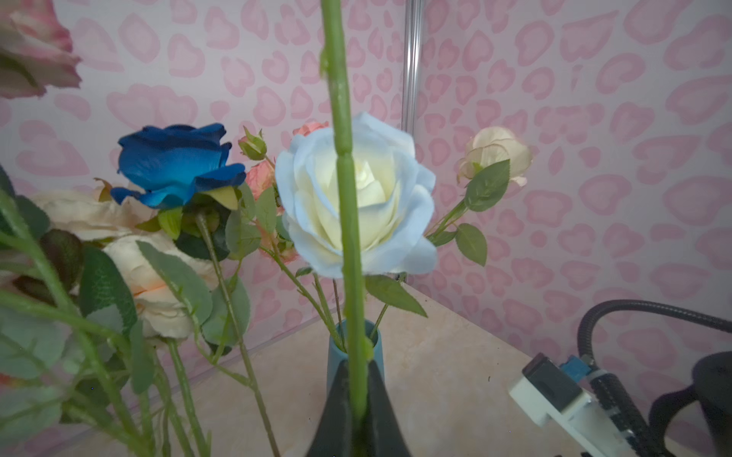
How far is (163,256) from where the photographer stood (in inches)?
5.47

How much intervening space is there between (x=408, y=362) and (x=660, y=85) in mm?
636

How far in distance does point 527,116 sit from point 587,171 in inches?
6.11

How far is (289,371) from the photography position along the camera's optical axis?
21.97 inches

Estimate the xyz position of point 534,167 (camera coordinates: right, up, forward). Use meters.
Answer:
(0.390, 0.125, 0.561)

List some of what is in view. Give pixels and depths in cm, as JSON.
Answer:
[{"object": "dark blue bloom", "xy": [178, 162], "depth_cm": 14.1}]

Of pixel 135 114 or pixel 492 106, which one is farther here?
pixel 492 106

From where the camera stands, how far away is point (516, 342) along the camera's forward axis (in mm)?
667

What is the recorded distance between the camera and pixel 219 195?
14.9 centimetres

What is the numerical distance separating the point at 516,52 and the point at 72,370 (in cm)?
75.0

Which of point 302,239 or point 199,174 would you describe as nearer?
point 302,239

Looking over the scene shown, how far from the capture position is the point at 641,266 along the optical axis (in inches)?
18.23

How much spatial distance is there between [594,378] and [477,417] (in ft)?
1.085

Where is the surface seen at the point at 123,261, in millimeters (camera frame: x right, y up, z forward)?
(-123, -16, 136)

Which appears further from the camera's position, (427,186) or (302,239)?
(427,186)

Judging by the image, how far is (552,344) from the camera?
602 millimetres

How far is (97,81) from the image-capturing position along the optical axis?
385 millimetres

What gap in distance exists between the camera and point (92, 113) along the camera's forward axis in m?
0.390
